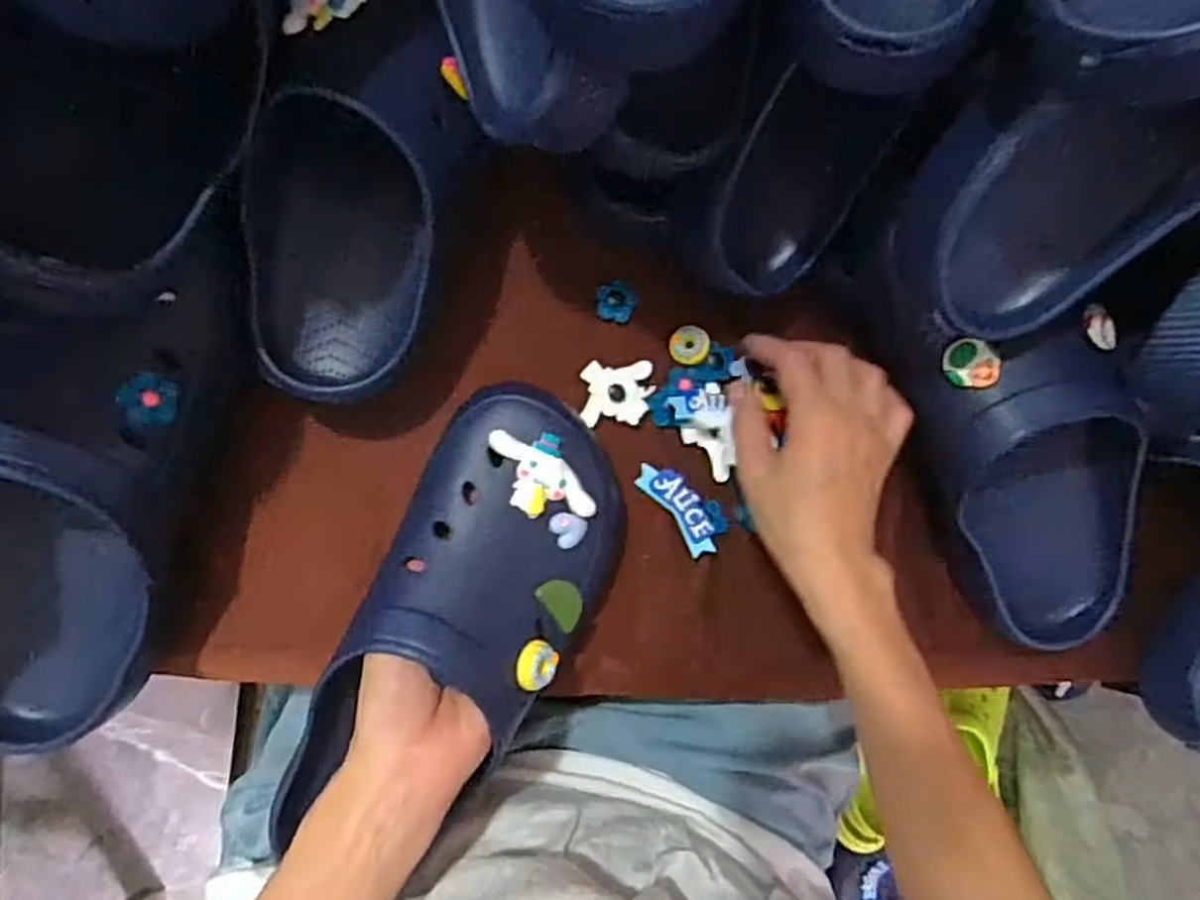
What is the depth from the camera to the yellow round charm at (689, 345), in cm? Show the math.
Edge pixels: (667, 345), (711, 345)
Physical size across the view ≈ 2.6 cm
Size in pixels = 711 - 667 = 44 px
Focal length ≈ 770 px
Distance from the camera = focal length * physical size / size in pixels = 770 * 2.6 / 44 = 45.5 cm
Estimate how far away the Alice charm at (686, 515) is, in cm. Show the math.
Edge pixels: (643, 463), (715, 554)
Physical size across the view ≈ 6.8 cm
Size in pixels = sqrt((715 - 643)^2 + (554 - 463)^2) = 116 px
Distance from the camera = focal length * physical size / size in pixels = 770 * 6.8 / 116 = 45.1 cm
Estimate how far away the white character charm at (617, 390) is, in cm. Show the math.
Edge pixels: (586, 389), (655, 389)
Physical size across the view ≈ 4.1 cm
Size in pixels = 655 - 586 = 69 px
Distance from the camera = focal length * physical size / size in pixels = 770 * 4.1 / 69 = 45.8 cm
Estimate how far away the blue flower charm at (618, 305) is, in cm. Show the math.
Edge pixels: (616, 280), (616, 324)
Physical size across the view ≈ 2.6 cm
Size in pixels = 324 - 280 = 44 px
Distance from the camera = focal length * physical size / size in pixels = 770 * 2.6 / 44 = 45.5 cm
